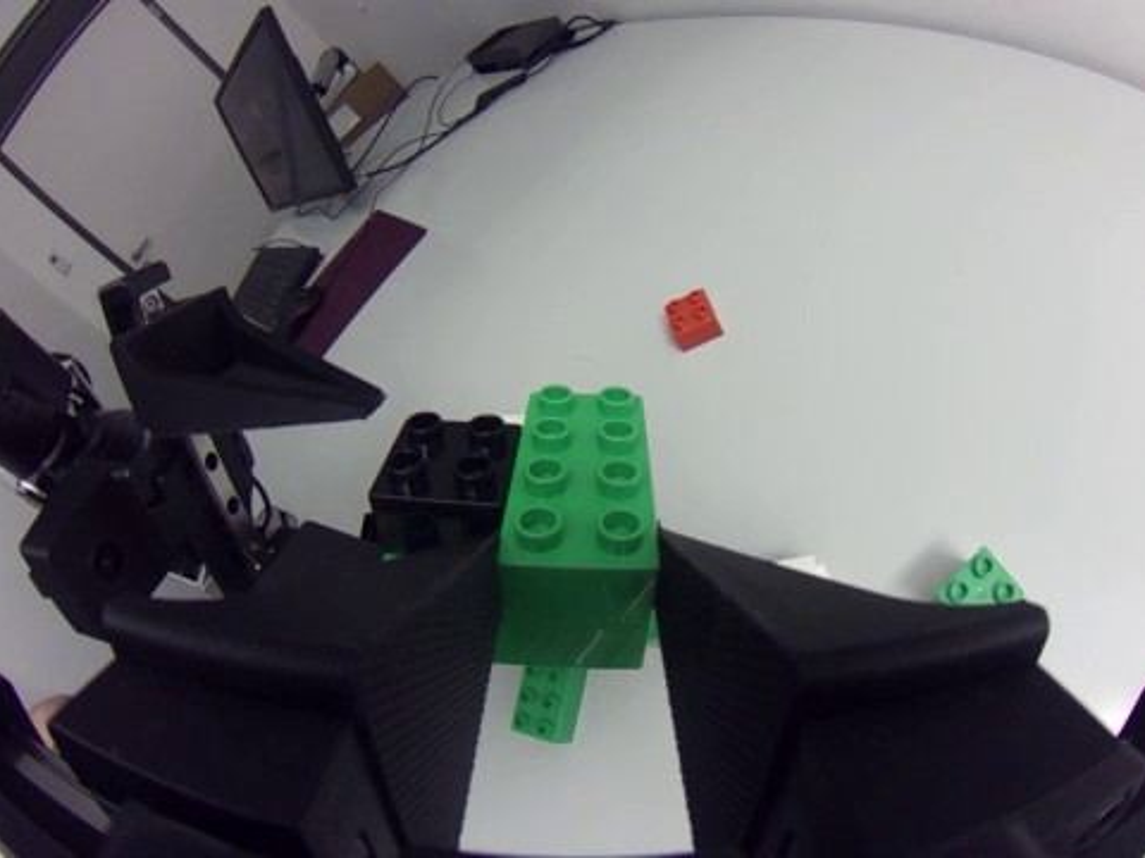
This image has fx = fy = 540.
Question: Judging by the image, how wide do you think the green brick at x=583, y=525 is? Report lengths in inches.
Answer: 1.2 inches

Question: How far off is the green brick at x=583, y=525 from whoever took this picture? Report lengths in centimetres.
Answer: 10.6 centimetres

